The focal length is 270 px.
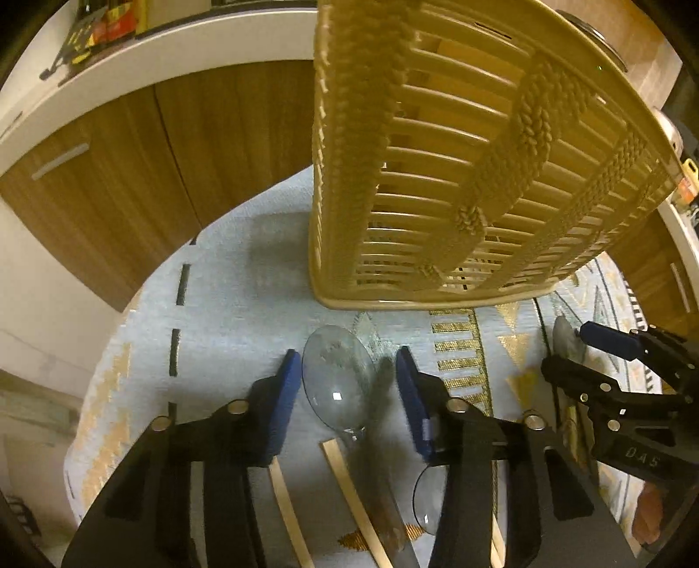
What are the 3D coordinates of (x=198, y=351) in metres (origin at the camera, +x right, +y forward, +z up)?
(-0.078, 0.122, -0.032)

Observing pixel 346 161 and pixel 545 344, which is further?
pixel 545 344

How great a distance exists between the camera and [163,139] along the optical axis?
0.199m

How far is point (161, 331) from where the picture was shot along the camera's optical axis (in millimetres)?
123

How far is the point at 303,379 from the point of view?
0.122 m

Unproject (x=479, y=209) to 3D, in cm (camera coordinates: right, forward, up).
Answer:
(4.0, 7.3, 2.4)

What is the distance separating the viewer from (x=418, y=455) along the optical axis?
113 mm

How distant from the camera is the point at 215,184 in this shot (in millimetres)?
281

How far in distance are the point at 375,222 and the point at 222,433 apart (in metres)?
0.079

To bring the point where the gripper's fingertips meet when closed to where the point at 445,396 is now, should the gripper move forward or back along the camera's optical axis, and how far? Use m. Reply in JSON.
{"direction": "back", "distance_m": 0.050}

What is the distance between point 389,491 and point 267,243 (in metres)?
0.152

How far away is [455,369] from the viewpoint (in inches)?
5.30

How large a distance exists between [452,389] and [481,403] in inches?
0.83

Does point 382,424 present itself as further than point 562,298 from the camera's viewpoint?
No

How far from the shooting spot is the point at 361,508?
0.098 m

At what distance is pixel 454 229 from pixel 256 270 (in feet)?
0.353

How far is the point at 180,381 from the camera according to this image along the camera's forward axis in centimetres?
11.4

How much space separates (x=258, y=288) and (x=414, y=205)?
3.89 inches

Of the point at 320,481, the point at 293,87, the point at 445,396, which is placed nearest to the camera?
the point at 445,396

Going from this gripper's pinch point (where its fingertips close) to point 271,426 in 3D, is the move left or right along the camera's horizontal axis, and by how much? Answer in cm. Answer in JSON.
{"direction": "left", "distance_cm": 2.3}

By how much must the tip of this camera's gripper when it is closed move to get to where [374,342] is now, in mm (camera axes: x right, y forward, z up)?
(13, 6, 8)

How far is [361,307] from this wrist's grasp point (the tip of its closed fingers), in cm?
2.8

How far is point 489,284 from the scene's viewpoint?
0.425 ft

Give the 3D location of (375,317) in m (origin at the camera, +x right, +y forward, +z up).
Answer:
(0.014, 0.142, -0.015)

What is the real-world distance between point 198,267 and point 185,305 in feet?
0.080

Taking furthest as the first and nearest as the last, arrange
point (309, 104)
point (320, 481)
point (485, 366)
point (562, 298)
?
point (309, 104)
point (562, 298)
point (485, 366)
point (320, 481)

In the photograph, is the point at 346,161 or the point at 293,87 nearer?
the point at 346,161
